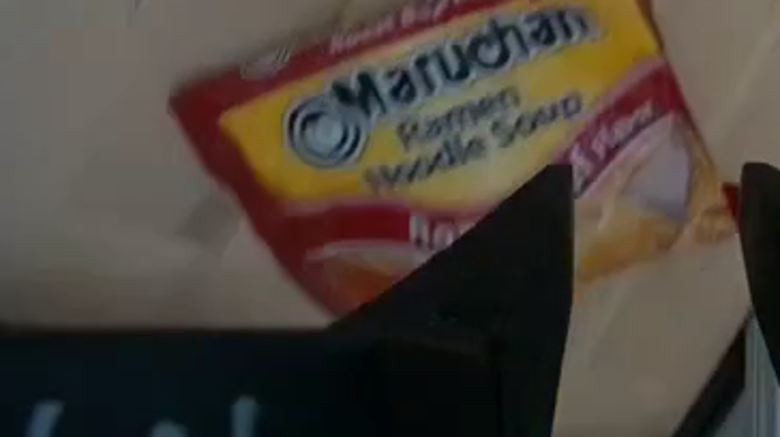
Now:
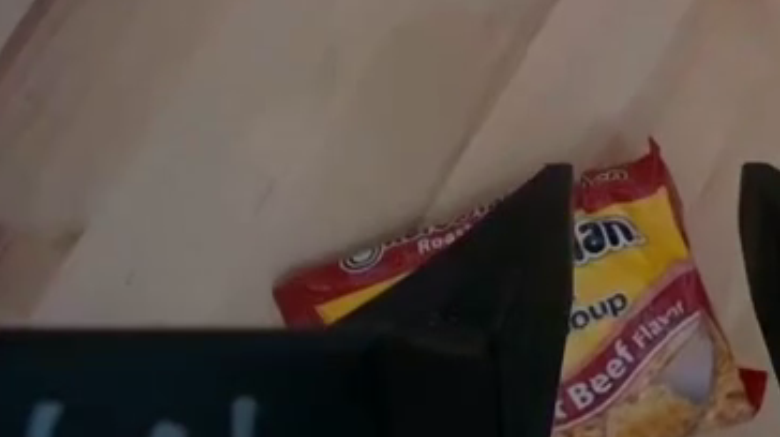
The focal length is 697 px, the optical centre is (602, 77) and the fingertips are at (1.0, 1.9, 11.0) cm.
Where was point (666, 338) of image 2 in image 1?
[632, 144]
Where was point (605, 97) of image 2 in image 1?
out of view
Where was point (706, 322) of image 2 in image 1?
[681, 128]
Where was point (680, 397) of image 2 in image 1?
[652, 210]
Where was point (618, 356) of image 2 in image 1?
[574, 164]
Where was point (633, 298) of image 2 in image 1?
[590, 100]
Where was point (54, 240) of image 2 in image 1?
out of view
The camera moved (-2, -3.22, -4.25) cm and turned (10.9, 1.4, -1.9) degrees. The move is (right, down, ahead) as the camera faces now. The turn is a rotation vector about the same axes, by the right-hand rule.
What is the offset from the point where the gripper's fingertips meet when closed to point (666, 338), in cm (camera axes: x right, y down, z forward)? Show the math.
Same point in image 1: (632, 144)
Lens distortion: small
With the camera's turn undone = (632, 144) rotated by (-10.9, -1.4, 1.9) degrees = (611, 283)
Shift in x = 611 - 666 = -55 px
Pixels from centre = 611 - 602 = 9 px
Depth = (focal length · move right - pixels from centre · move ahead) / shift = (697 · (-2) - 9 · (-4.25)) / (-55) = (-1394 - (-38.25)) / (-55) = -1355.75 / (-55) = 24.6 cm
Right of the camera = (x - centre x) · depth / focal length = (666 - 602) · 24.6 / 697 = 2.3 cm
Down from the camera = (y - centre y) · depth / focal length = (338 - 77) · 24.6 / 697 = 9.2 cm
Offset = (right, down, depth) - fingertips = (2.3, 9.2, 24.6) - (1.0, 1.9, 11.0) = (1.3, 7.3, 13.6) cm
Would the fingertips close on that exact spot? no
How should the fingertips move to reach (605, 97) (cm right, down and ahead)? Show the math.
Same point in image 1: out of view, so can't triangulate
Estimated depth ≈ 26.9 cm
Right of the camera = (x - centre x) · depth / focal length = (605 - 602) · 26.9 / 697 = 0.1 cm
Down from the camera = (y - centre y) · depth / focal length = (97 - 77) · 26.9 / 697 = 0.8 cm
Offset = (right, down, depth) - fingertips = (0.1, 0.8, 26.9) - (1.0, 1.9, 11.0) = (-0.9, -1.1, 15.9) cm
Would the fingertips close on that exact spot? no
